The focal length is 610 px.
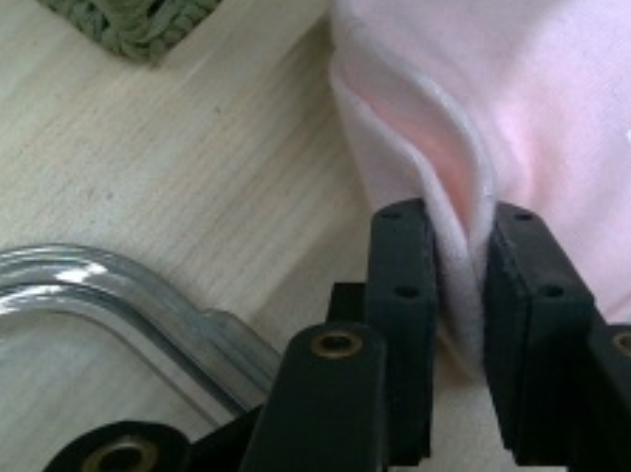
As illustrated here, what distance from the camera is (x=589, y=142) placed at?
0.321 feet

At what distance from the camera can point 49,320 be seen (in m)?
0.114

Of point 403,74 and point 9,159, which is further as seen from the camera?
point 9,159

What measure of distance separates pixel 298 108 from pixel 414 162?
37 mm

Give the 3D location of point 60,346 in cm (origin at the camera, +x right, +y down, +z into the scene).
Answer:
(-4.3, 1.9, 11.3)

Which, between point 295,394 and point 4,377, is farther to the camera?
point 4,377

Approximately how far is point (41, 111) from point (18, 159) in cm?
1.0

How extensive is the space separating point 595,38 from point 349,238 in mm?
57

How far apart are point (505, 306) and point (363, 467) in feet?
0.112

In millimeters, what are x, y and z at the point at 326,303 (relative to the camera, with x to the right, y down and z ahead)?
(3, 13, 113)

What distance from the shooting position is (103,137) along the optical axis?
0.122 m

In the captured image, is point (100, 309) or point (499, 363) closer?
point (499, 363)

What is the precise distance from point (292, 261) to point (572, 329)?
0.057m

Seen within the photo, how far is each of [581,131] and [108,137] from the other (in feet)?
0.283

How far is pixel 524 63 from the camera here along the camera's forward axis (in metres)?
0.100

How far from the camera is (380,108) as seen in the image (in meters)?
0.100

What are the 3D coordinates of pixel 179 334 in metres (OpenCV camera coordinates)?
(-0.023, 0.017, 0.112)

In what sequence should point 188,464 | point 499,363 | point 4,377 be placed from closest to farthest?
1. point 188,464
2. point 499,363
3. point 4,377

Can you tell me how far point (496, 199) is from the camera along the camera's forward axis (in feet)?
0.310

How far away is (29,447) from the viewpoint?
10.9 centimetres

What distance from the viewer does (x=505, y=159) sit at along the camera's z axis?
9.6cm

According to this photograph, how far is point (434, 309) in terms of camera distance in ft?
0.244

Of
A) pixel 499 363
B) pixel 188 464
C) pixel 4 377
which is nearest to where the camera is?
pixel 188 464
